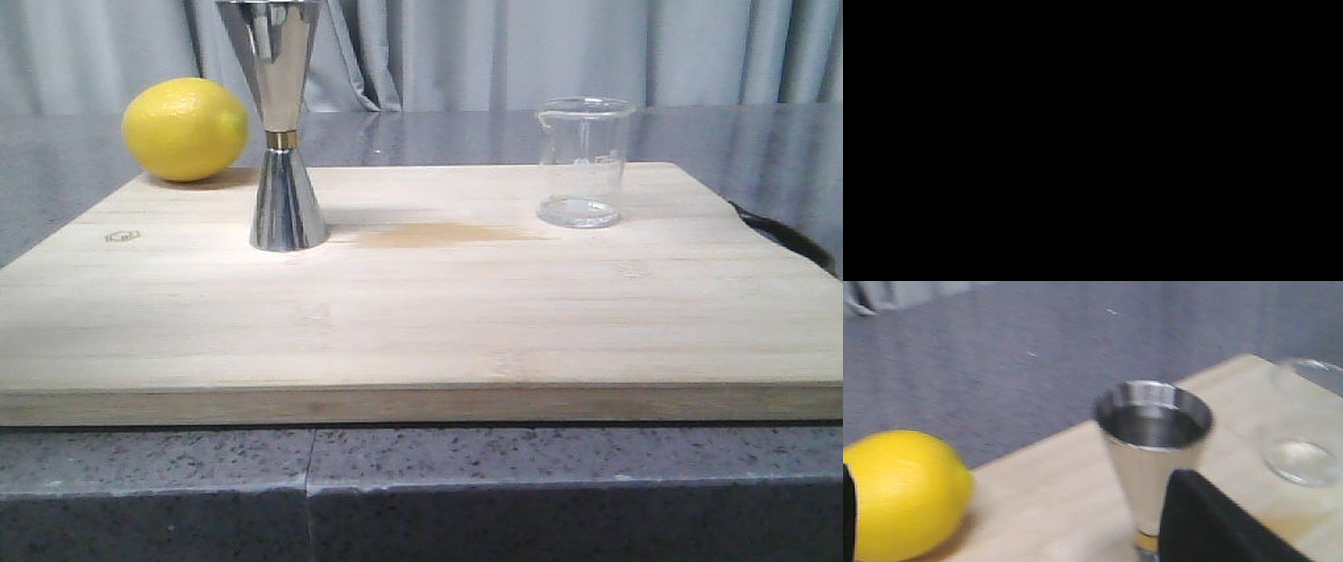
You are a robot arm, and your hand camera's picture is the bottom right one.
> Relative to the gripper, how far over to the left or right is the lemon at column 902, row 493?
53 millimeters to the left
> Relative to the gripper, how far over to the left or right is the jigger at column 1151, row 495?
57 millimeters to the right
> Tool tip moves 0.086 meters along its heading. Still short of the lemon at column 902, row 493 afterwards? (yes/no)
yes
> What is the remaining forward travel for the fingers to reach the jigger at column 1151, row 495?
96 millimeters
